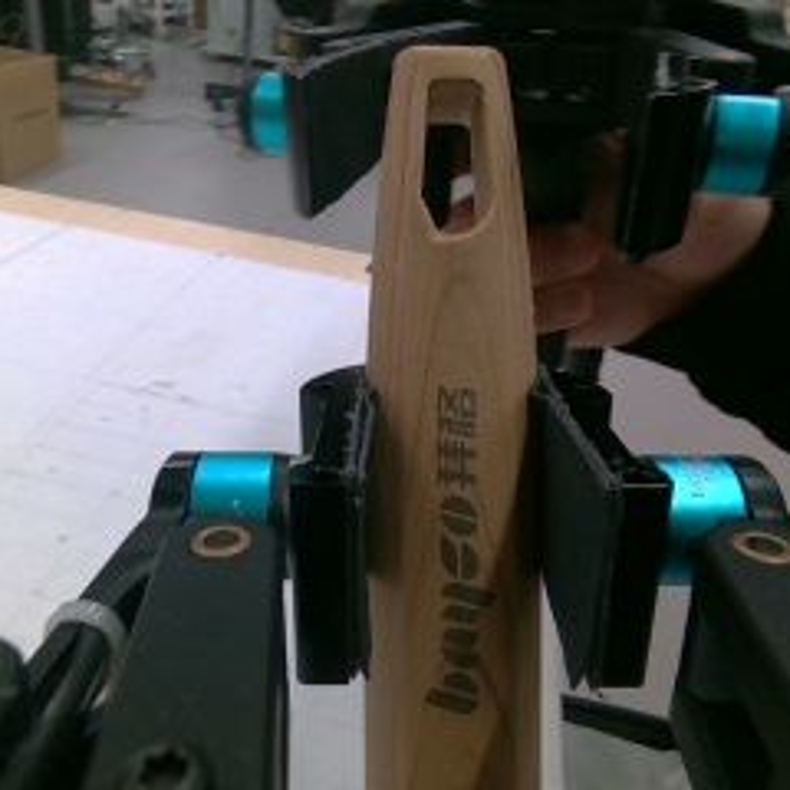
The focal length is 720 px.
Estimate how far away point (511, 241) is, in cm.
8.5
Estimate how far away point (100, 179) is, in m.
2.519
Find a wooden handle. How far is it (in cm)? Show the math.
Location: (452, 548)
Edge pixels: (380, 418), (525, 418)
Size in the image = 525 - 380 = 145 px
Physical size ~ 1.7 cm
Depth = focal length * physical size / size in the image = 720 * 1.7 / 145 = 8.4 cm
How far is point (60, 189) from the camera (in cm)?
238.5
